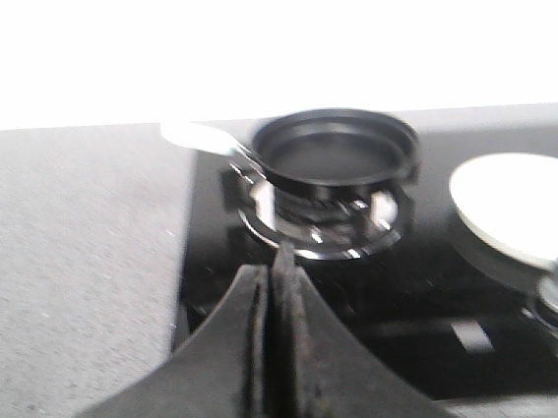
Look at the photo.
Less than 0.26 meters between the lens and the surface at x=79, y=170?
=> no
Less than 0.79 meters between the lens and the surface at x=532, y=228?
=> yes
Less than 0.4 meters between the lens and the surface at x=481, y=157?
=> no
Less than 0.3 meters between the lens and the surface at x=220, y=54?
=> no
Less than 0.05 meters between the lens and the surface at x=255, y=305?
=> no
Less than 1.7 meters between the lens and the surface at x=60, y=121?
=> yes
